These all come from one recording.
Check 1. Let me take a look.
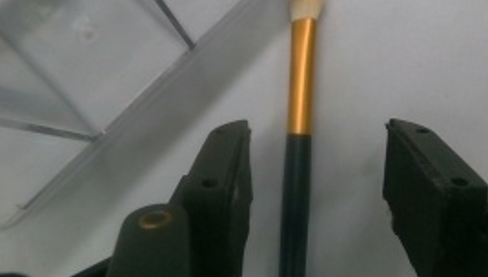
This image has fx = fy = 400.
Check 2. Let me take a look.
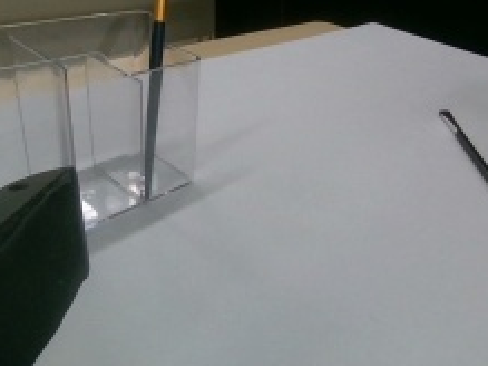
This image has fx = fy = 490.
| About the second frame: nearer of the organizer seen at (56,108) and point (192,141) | The organizer seen at (56,108) |
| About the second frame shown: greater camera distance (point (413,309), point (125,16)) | Point (125,16) |
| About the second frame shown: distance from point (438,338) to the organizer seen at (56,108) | 21 centimeters |
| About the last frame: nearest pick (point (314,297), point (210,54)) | Point (314,297) |
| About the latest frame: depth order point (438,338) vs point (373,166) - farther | Point (373,166) |
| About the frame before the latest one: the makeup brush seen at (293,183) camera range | 12 centimeters |
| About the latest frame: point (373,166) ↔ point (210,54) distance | 33 centimeters |
